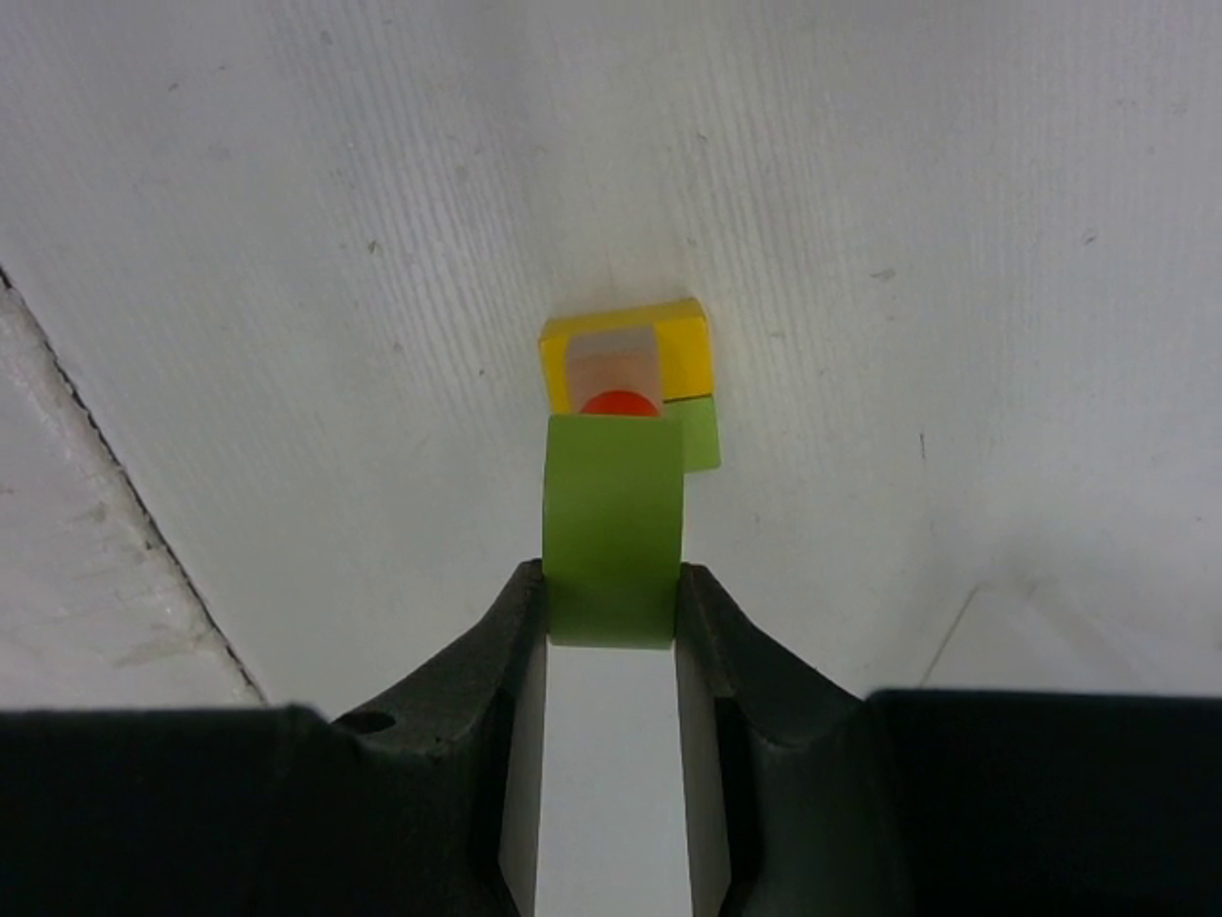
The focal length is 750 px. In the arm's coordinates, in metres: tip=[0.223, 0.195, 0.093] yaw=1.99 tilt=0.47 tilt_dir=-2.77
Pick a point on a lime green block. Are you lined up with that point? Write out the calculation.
Lime green block: pixel (611, 526)
Where the gripper would land: (619, 560)
Offset right in the image ≈ -0.001 m
Offset up in the image ≈ 0.015 m
Image right, in the arm's axes = (cos(yaw), sin(yaw)) = (cos(1.99), sin(1.99)) = (-0.407, 0.913)
Image up, in the arm's axes = (-sin(yaw), cos(yaw)) = (-0.913, -0.407)
Move = offset right × image right + offset up × image up = -0.001 × (-0.407, 0.913) + 0.015 × (-0.913, -0.407) = (-0.013, -0.007) m
Target = tip + move = (0.223, 0.195) + (-0.013, -0.007) = (0.210, 0.188) m
Length of the move = √((-0.013)² + (-0.007)²) = 0.015 m
Lined up (within 0.02 m)? 0.015 < 0.02, so yes
